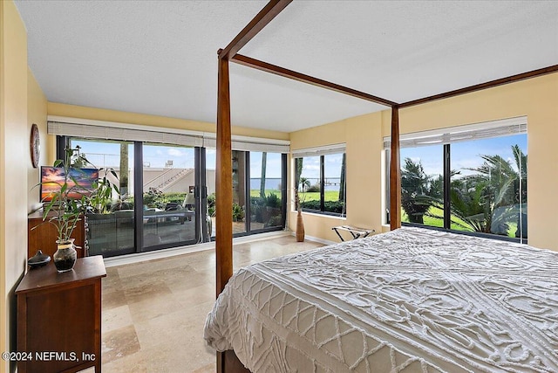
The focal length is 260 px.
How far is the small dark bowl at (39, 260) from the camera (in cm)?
182.6
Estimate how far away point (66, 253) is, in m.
1.736
